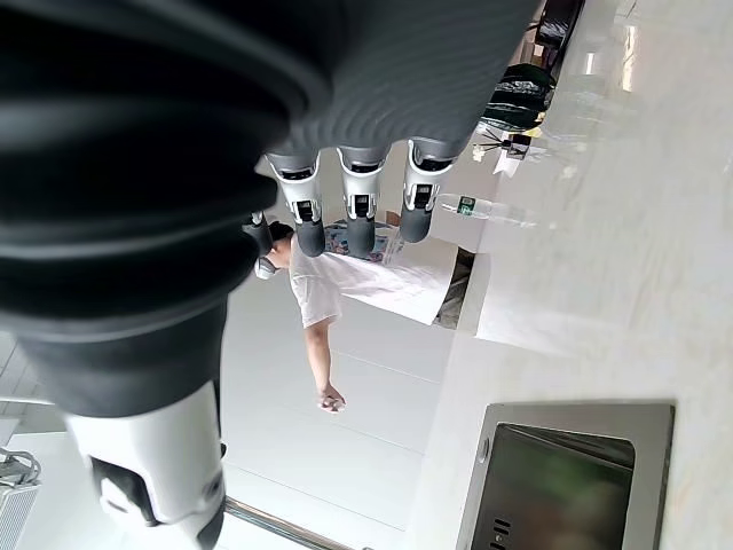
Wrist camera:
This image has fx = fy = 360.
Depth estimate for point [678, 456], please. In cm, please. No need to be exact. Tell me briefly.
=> The z-distance from the camera to point [678, 456] is 18 cm.
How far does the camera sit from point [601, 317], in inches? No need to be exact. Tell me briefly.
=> Measured from the camera, point [601, 317] is 11 in away.
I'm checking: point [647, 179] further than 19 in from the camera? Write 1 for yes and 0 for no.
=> 0
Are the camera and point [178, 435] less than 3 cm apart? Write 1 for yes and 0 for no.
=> 0
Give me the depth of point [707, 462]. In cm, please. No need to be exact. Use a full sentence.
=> In this image, the depth of point [707, 462] is roughly 16 cm.
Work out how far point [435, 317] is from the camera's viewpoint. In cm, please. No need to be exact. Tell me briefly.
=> Looking through the camera, point [435, 317] is about 118 cm away.
